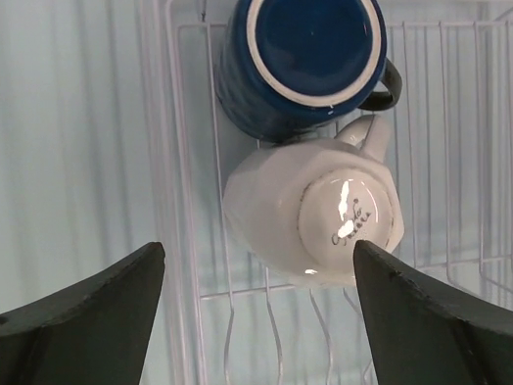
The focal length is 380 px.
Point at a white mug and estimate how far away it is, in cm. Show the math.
Location: (300, 201)
Edges: (299, 143), (343, 284)
Size in pixels = sqrt((343 - 299)**2 + (284 - 143)**2) = 148 px
Physical size ~ 6.8 cm
Depth = focal length * physical size / size in pixels = 380 * 6.8 / 148 = 17.5 cm
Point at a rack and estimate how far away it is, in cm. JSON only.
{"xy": [273, 360], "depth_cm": 31.0}
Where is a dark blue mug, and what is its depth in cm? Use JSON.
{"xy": [302, 62], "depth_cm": 18.9}
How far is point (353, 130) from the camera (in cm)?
22.5
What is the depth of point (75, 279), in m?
0.271
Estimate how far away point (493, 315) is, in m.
0.076
